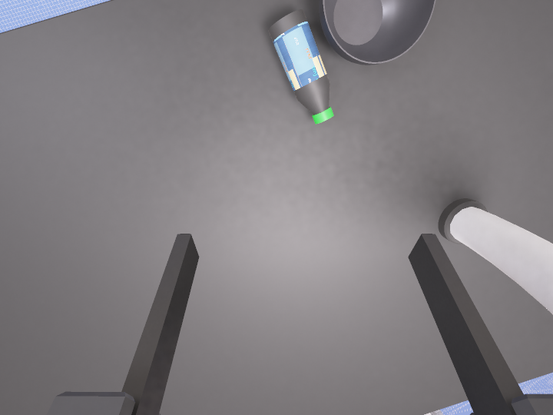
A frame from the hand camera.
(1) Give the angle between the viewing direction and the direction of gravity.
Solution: 21°
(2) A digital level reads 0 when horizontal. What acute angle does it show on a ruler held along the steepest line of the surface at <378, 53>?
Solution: 55°
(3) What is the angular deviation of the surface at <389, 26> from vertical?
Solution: 47°
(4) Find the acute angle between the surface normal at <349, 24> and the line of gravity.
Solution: 0°
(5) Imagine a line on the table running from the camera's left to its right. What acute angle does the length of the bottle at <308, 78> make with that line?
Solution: 64°
